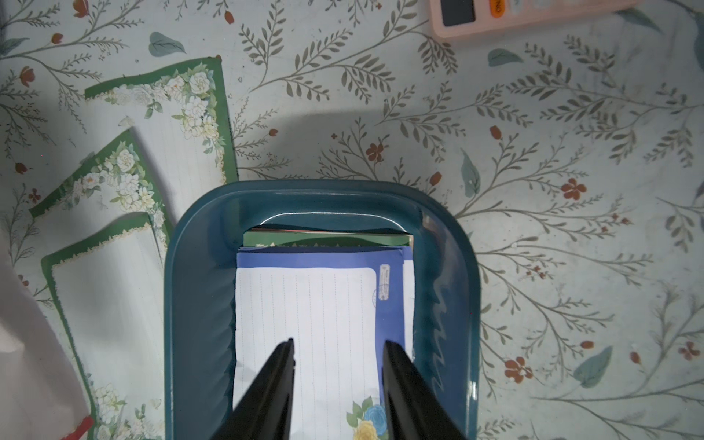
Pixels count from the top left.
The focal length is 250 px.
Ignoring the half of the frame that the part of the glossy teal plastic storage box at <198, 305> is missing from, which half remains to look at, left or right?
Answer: left
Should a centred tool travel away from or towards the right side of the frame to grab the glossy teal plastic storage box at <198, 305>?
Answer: away from
